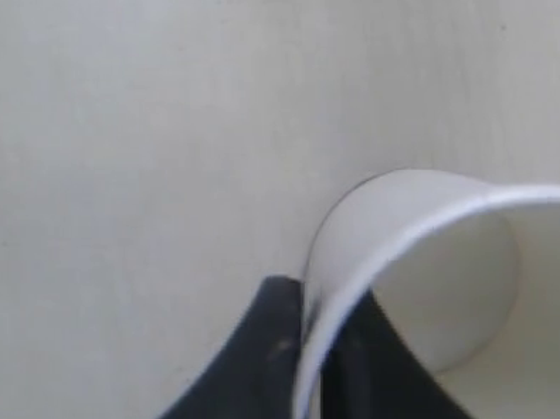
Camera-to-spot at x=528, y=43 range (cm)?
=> 18.6 cm
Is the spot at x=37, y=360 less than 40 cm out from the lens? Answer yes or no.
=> yes
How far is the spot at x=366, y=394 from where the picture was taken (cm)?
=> 8.2 cm
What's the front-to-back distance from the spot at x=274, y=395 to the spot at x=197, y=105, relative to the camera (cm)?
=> 9.3 cm
